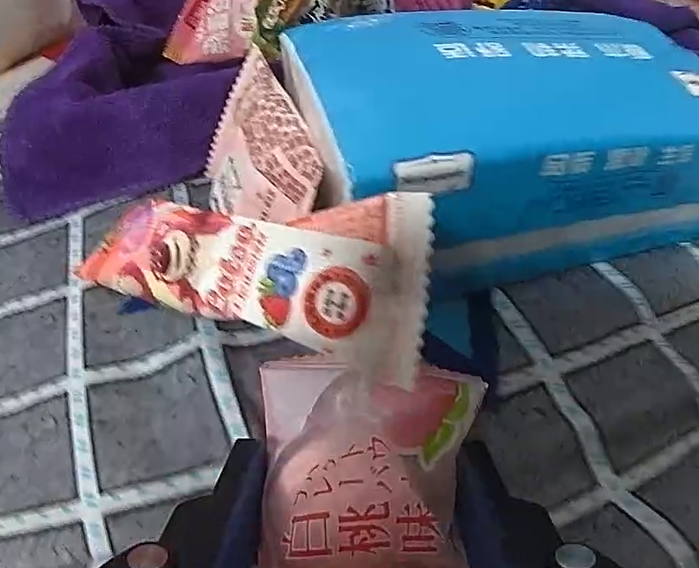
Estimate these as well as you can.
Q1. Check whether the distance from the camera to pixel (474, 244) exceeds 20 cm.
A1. No

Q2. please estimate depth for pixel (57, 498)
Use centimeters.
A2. 11.6 cm

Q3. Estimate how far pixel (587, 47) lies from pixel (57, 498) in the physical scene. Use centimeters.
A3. 20.4 cm

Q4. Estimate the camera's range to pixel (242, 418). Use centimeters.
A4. 13.2 cm

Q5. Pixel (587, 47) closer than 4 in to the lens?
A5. No

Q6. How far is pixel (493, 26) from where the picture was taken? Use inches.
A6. 6.2 in

